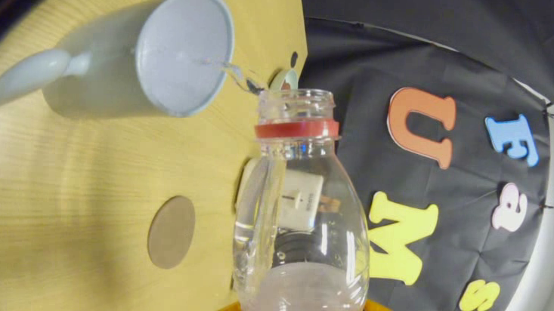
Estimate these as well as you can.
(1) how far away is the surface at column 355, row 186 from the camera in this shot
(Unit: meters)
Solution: 0.819
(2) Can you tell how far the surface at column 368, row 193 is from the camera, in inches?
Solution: 32.0
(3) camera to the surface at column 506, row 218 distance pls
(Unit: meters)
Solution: 0.761
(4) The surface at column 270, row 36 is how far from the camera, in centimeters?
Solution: 58.0
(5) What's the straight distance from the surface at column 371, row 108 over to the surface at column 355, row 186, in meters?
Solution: 0.344
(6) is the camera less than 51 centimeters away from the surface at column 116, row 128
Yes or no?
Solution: yes
